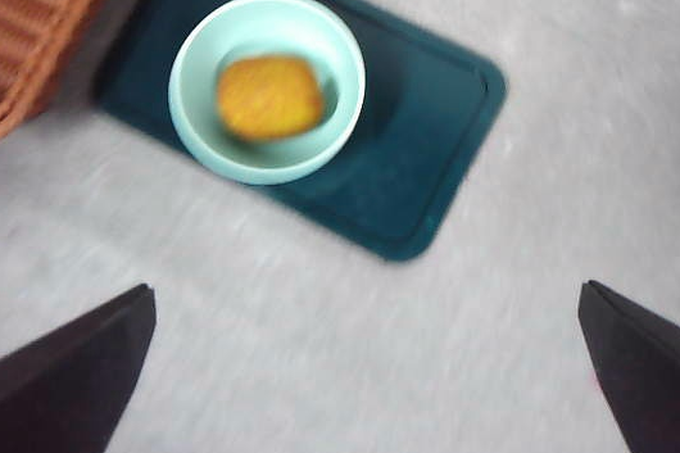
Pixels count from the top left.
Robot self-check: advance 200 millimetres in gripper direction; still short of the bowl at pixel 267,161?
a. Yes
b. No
a
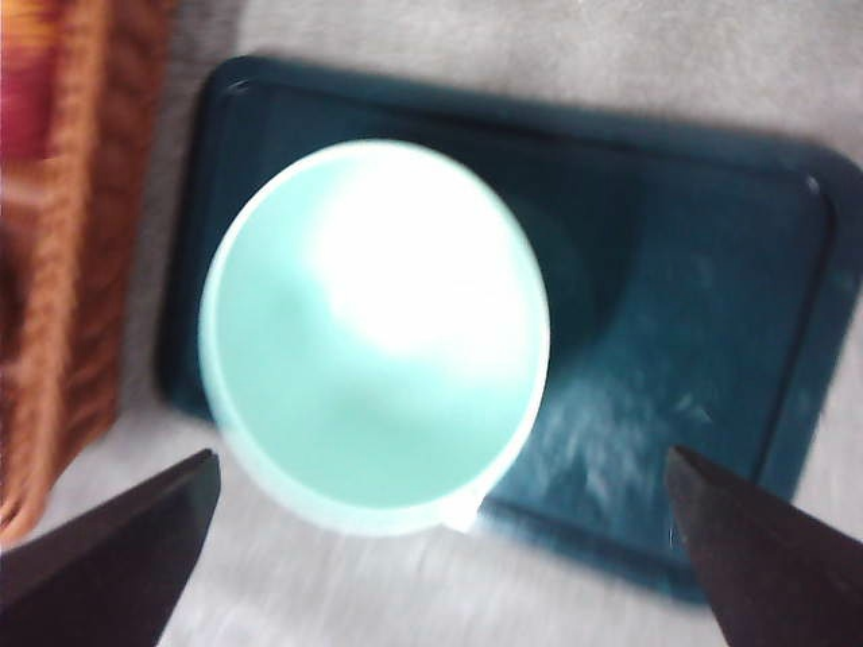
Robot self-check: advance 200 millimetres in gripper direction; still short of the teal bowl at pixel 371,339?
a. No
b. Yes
a
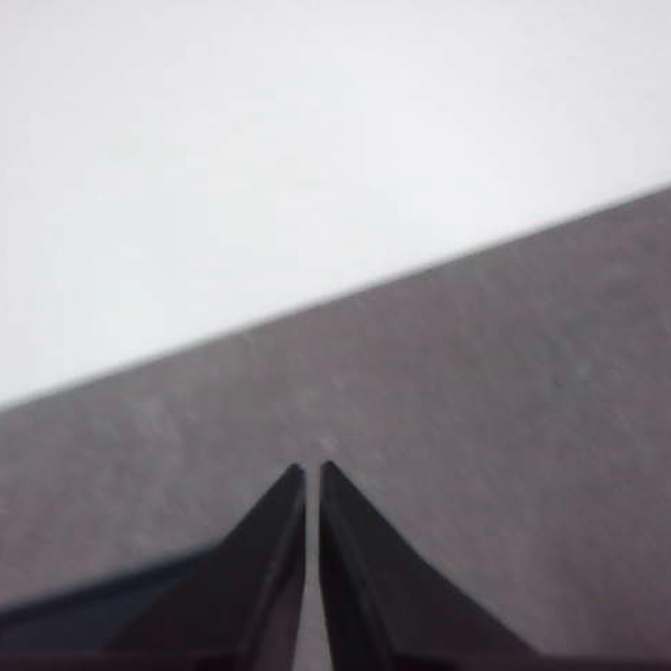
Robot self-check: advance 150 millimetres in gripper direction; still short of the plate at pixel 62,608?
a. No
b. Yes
b
